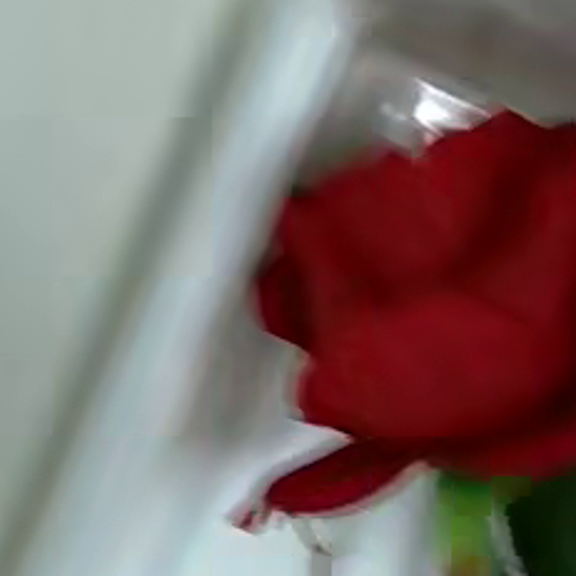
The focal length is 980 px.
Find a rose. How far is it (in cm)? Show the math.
Pixel: (460, 315)
Edge pixels: (413, 153), (470, 475)
Apparent size = sqrt((470 - 413)^2 + (475 - 153)^2) = 327 px
Physical size ≈ 7.4 cm
Distance = focal length * physical size / apparent size = 980 * 7.4 / 327 = 22.2 cm
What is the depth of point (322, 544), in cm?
26.7
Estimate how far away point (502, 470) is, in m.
0.21
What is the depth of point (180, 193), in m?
0.25
